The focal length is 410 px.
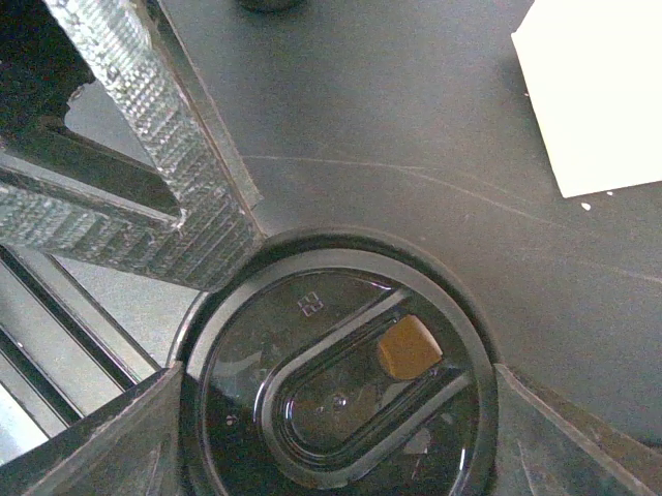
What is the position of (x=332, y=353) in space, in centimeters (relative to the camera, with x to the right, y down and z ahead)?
(0.1, 2.4, 9.1)

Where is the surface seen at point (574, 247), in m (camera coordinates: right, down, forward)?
(0.140, -0.001, 0.226)

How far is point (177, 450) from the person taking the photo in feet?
0.285

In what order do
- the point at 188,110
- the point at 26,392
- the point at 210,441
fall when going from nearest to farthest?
the point at 188,110, the point at 210,441, the point at 26,392

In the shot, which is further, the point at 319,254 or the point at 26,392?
the point at 26,392

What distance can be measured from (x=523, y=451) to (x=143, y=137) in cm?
9.0

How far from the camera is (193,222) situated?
0.237 feet

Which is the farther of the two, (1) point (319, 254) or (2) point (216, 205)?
(1) point (319, 254)

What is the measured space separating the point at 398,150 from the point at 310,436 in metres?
0.191

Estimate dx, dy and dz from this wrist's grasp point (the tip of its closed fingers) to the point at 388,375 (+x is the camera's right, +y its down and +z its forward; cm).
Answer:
(1.1, -0.5, -0.4)

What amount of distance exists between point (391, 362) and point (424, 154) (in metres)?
0.177

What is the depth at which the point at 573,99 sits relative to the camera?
21.0 centimetres

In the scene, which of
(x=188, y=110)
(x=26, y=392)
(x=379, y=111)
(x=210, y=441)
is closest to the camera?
(x=188, y=110)

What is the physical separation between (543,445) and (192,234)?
0.238ft

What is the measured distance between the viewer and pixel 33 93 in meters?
0.103

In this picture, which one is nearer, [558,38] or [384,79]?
[558,38]

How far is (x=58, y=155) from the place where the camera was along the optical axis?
10.6 centimetres

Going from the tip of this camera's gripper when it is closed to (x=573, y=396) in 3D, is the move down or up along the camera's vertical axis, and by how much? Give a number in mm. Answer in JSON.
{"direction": "down", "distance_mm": 42}

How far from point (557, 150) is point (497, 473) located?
7.88 inches

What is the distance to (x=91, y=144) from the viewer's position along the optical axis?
109mm

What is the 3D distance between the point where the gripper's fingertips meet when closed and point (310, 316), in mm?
19

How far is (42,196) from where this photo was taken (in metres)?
0.063

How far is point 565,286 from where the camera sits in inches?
8.67

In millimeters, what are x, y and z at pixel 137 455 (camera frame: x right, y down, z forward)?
(-33, 36, 70)

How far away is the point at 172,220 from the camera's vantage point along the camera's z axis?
71 mm

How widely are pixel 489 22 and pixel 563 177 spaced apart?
0.122m

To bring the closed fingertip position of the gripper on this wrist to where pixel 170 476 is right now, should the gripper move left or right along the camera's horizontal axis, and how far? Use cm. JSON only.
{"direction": "left", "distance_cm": 3.5}
